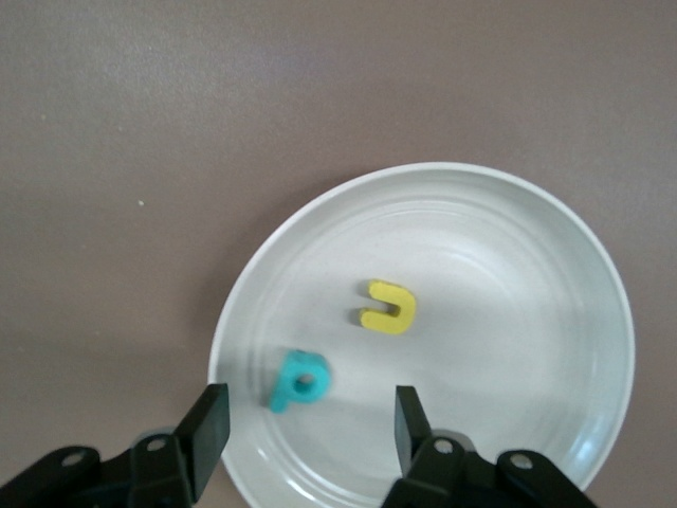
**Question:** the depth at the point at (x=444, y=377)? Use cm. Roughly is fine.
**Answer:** about 21 cm

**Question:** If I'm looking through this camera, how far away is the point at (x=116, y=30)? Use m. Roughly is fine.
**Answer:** about 0.17 m

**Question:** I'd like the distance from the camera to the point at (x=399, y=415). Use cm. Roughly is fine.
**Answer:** about 14 cm

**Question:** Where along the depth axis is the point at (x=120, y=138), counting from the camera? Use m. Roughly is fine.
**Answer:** about 0.18 m

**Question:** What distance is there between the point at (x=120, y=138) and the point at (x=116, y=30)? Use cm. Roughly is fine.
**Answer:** about 5 cm

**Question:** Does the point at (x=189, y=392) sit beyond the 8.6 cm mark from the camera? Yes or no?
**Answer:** yes

